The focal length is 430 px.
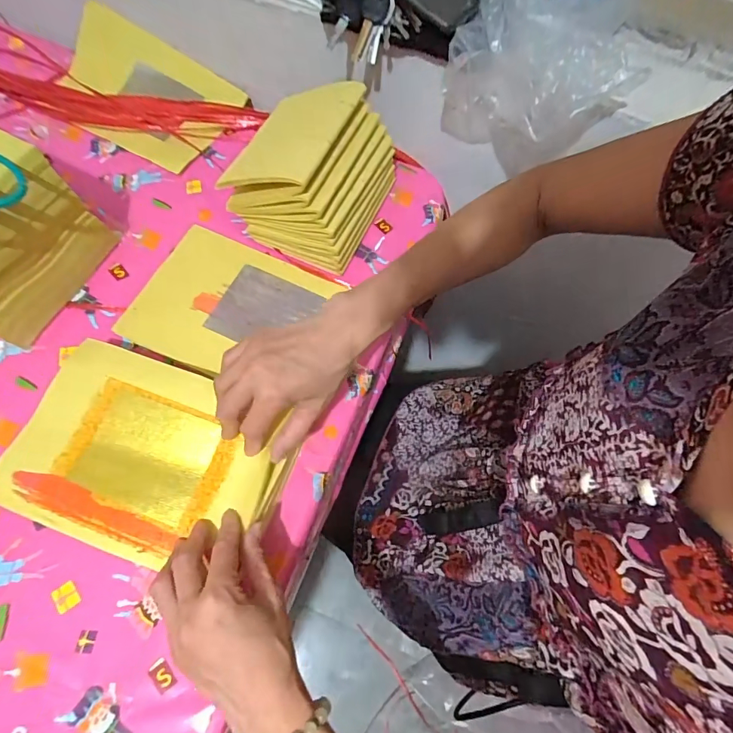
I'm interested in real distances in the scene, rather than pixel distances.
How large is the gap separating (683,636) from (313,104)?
51.4 centimetres

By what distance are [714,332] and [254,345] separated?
0.291 m

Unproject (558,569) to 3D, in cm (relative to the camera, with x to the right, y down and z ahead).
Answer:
(12.2, 12.9, 27.0)

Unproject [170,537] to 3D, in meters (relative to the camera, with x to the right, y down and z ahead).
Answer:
(-0.163, 0.141, 0.353)

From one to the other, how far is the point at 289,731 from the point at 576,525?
0.219 meters

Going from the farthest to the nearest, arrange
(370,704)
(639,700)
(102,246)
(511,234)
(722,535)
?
(370,704) > (102,246) > (511,234) > (639,700) > (722,535)

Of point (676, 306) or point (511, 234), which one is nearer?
point (676, 306)

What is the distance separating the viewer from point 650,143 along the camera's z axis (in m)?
0.299

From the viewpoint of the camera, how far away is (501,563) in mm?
415

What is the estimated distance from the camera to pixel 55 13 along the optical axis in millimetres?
634

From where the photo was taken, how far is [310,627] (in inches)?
40.48

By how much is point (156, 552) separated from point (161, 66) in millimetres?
620

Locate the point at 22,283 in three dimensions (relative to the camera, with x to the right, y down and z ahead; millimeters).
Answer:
(-341, -82, 422)

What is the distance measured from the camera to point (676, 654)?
0.618ft

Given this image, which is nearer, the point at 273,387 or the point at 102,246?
the point at 273,387

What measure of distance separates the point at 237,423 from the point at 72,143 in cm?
48.6

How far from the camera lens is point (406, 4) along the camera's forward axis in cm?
44.3

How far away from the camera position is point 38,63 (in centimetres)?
62.3

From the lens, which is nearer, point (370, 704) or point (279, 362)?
point (279, 362)

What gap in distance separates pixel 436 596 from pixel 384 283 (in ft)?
1.174

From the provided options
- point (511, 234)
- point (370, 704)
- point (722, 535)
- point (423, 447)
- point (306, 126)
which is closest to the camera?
point (722, 535)

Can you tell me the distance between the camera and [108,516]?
0.355 meters

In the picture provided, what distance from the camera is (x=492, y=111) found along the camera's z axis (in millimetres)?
455
